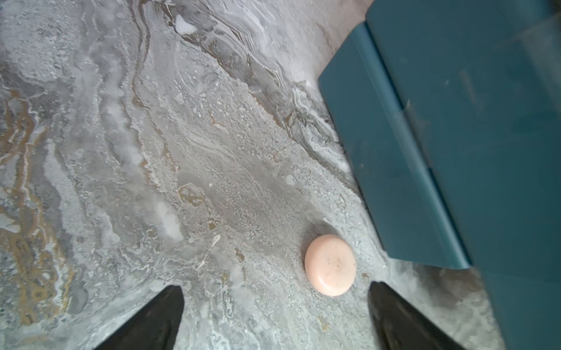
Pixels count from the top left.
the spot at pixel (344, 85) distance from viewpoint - 17.7 centimetres
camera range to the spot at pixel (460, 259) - 14.1 centimetres
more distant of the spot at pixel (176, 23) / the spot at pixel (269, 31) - the spot at pixel (269, 31)
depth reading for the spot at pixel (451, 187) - 13.1 centimetres
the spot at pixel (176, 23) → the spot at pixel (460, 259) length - 30.8 centimetres
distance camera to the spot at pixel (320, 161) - 21.2 centimetres
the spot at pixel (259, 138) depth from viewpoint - 19.6 centimetres
